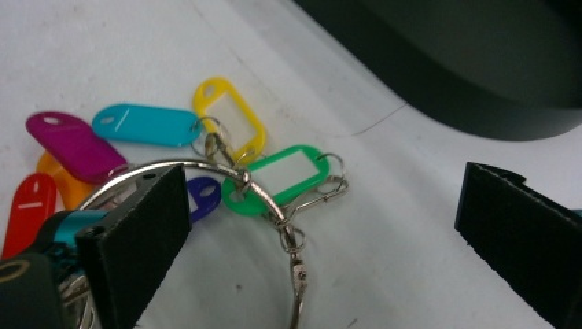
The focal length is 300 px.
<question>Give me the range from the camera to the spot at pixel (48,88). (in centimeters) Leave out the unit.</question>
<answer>14.3</answer>
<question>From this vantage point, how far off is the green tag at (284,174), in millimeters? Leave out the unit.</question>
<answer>125</answer>
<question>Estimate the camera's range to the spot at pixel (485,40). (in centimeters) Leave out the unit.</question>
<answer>17.2</answer>
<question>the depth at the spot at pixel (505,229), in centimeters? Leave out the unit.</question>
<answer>7.6</answer>
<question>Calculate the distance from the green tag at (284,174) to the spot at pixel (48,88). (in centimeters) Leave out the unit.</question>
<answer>12.3</answer>
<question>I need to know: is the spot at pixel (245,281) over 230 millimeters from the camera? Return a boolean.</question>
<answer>false</answer>
